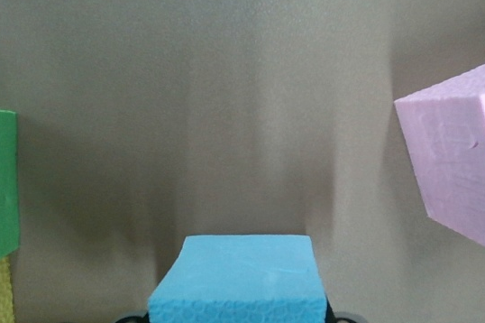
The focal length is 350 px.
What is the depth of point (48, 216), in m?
0.157
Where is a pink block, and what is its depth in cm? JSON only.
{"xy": [479, 129], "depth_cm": 11.6}
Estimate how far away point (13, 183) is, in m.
0.151
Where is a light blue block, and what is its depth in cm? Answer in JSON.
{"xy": [239, 305], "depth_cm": 11.2}
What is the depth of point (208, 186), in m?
0.163
